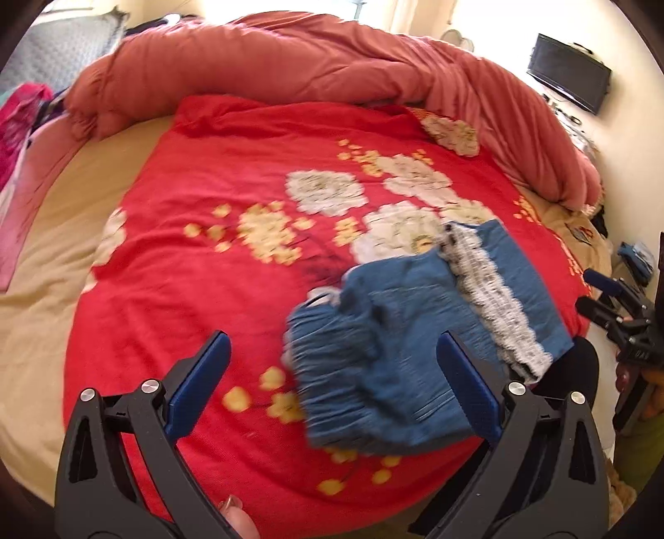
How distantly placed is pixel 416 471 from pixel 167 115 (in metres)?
0.787

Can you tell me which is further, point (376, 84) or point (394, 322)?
point (376, 84)

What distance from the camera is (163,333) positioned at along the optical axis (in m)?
0.166

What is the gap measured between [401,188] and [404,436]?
34.9 centimetres

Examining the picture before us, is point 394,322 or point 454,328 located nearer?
point 394,322

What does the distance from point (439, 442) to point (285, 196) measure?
311 mm

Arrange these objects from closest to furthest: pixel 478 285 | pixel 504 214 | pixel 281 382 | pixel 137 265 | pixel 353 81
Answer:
pixel 281 382 < pixel 137 265 < pixel 478 285 < pixel 504 214 < pixel 353 81

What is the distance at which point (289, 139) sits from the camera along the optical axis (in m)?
0.438

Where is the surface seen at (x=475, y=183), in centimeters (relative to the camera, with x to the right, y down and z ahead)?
(32.4, -18.3, 48.6)

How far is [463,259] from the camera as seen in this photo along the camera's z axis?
0.252 metres

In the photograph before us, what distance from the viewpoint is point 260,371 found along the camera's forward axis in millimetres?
168

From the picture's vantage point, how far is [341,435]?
121 mm

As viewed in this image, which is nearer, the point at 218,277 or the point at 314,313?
the point at 314,313

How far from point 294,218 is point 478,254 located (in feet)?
0.722

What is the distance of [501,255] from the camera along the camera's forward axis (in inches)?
11.40

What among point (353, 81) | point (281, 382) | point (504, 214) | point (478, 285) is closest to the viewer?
point (281, 382)

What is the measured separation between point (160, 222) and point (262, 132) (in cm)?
28.5

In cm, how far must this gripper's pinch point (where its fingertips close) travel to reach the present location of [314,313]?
3.3

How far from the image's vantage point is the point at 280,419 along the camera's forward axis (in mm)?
148

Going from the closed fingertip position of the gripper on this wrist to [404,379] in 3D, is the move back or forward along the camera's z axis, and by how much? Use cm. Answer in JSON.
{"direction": "forward", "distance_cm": 2.6}

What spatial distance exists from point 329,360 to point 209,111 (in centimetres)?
49.6

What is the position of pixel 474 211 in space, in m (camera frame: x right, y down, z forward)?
(0.253, -0.095, 0.395)

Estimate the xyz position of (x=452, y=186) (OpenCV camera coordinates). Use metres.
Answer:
(0.236, -0.153, 0.441)

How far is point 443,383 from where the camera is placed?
6.34 inches

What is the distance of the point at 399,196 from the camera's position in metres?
0.369

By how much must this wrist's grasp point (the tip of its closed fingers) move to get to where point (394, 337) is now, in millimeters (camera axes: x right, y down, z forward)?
(45, 17, 44)

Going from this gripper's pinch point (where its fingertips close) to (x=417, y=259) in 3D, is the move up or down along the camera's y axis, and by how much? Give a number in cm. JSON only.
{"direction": "up", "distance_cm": 4.1}
